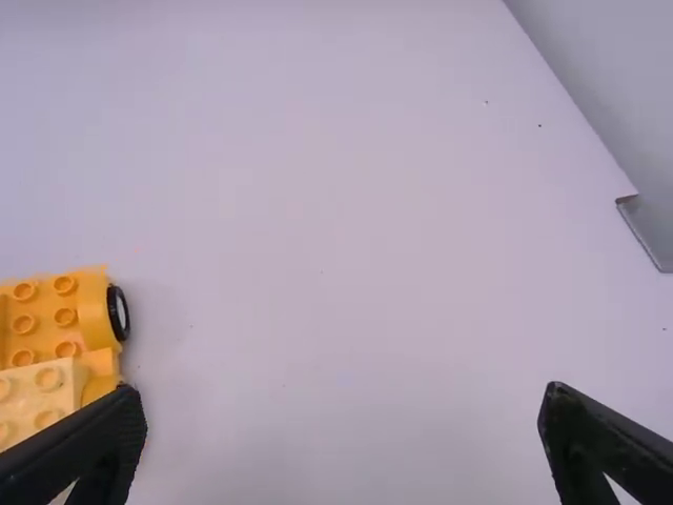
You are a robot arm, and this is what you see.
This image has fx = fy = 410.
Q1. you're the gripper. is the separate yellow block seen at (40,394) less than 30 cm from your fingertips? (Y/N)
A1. Y

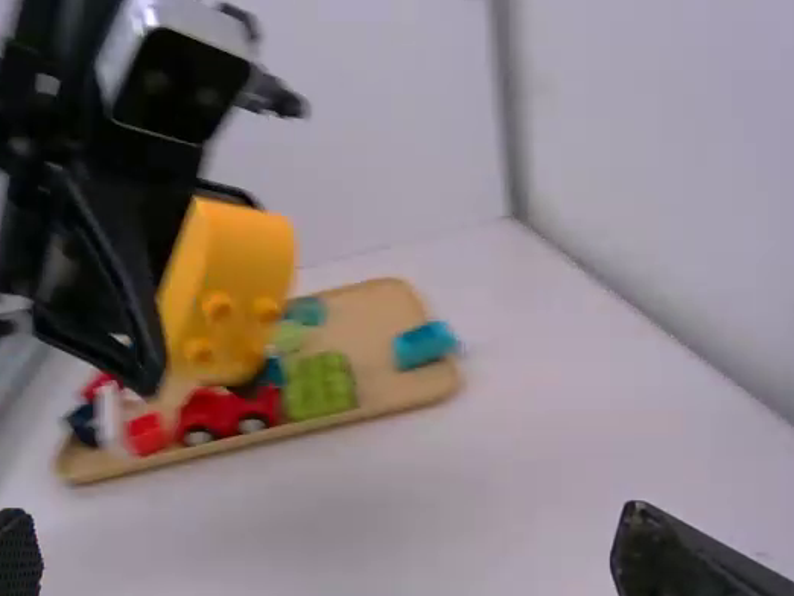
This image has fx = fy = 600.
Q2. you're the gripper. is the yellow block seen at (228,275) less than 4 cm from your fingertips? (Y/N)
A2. N

